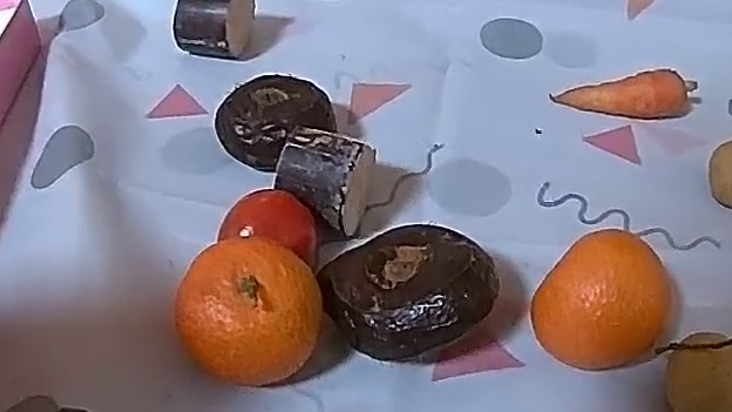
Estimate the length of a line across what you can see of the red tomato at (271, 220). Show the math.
Actual span ≈ 2.7 cm
Opposite edges: (231, 209), (316, 233)
Apparent span = sqrt((316 - 231)^2 + (233 - 209)^2) = 88 px
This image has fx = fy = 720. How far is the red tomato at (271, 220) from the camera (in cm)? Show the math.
Depth = focal length * actual span / apparent span = 720 * 2.7 / 88 = 22.1 cm
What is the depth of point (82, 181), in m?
0.235
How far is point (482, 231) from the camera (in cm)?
24.6
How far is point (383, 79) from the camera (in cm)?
31.6
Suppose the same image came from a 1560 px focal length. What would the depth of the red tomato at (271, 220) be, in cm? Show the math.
Depth = focal length * actual span / apparent span = 1560 * 2.7 / 88 = 47.9 cm
